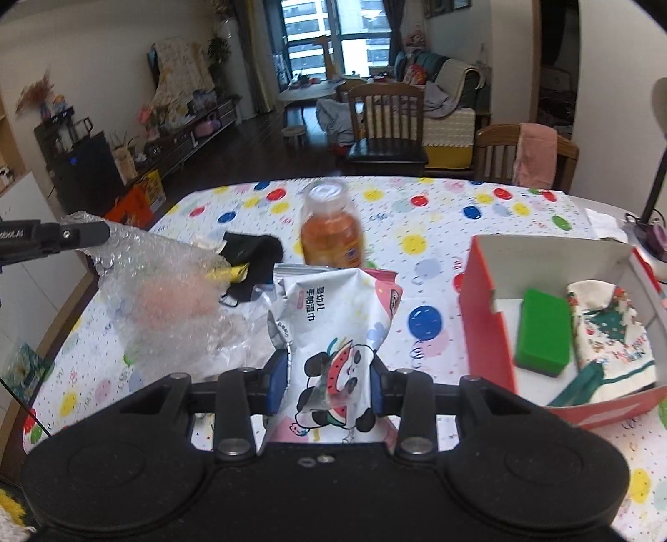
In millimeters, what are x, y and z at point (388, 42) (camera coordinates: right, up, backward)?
(909, 3598, -3514)

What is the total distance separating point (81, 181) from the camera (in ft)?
5.391

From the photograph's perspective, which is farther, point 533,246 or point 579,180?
point 579,180

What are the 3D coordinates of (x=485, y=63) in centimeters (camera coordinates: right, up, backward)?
(105.7, 148.1, -148.6)

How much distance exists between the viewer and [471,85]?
1.538 meters

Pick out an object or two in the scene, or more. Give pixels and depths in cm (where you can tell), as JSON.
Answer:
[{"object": "Christmas-print cloth", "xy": [609, 338]}, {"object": "green sponge", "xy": [542, 334], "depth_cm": 30.1}, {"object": "black pouch", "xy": [250, 250], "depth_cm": 47.2}, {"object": "red box", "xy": [484, 329], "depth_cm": 28.4}, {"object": "orange drink bottle", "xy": [332, 229], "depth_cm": 28.7}]

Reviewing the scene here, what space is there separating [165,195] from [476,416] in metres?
3.027

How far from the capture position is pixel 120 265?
20.1cm

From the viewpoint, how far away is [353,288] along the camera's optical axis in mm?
157

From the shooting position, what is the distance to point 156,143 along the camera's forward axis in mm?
2605

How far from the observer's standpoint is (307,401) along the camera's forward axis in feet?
0.431

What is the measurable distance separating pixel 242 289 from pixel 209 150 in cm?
359.5

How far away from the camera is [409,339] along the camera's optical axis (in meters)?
0.366

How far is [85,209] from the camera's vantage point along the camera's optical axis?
1753 millimetres

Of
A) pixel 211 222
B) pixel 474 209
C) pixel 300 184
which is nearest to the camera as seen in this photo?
pixel 474 209

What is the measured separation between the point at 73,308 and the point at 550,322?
2.449 metres

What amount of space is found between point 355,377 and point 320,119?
8.835 feet

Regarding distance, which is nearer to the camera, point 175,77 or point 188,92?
point 175,77
